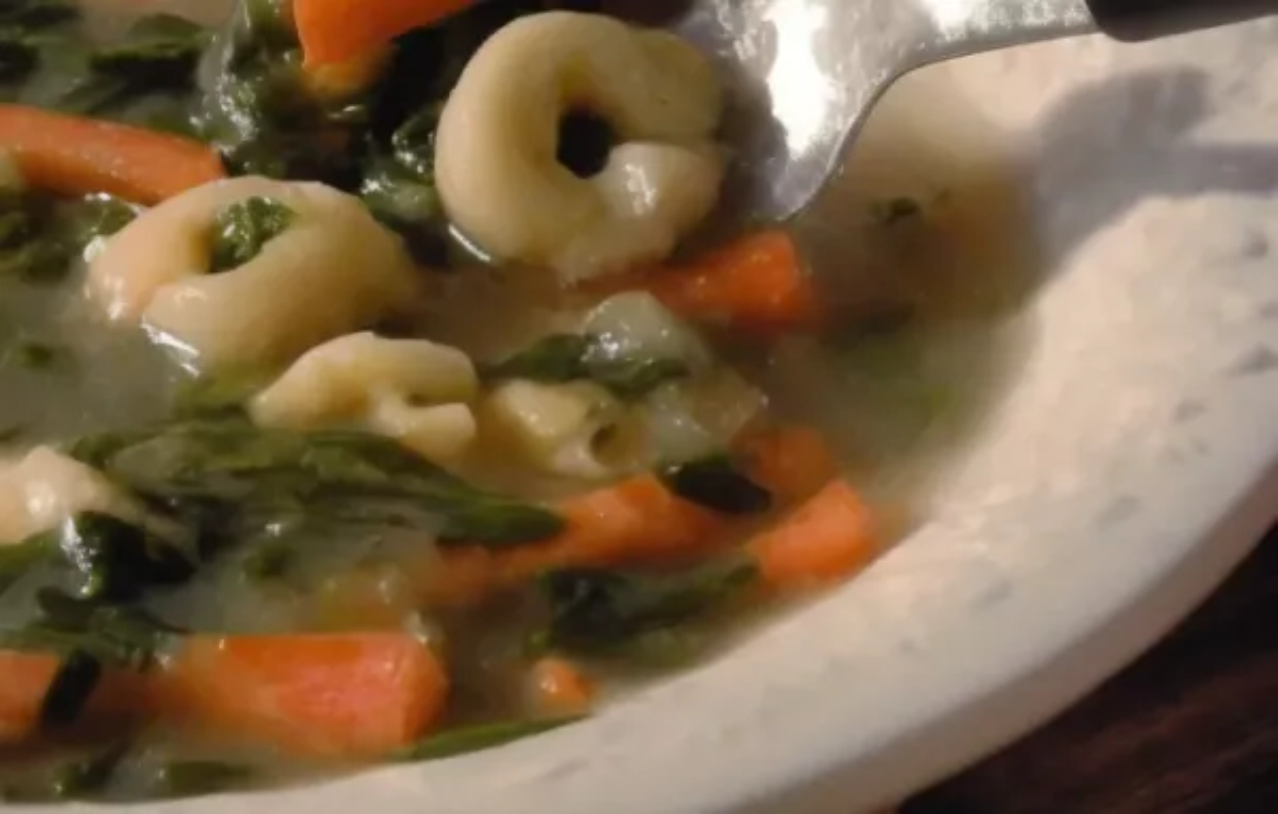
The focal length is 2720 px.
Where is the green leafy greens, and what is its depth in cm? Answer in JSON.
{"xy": [305, 480], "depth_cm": 21.0}
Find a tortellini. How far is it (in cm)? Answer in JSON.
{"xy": [263, 288], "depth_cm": 22.4}
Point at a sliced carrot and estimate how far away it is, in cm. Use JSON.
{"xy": [633, 521], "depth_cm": 20.4}
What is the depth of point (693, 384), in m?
0.217
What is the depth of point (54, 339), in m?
0.231
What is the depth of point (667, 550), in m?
0.205
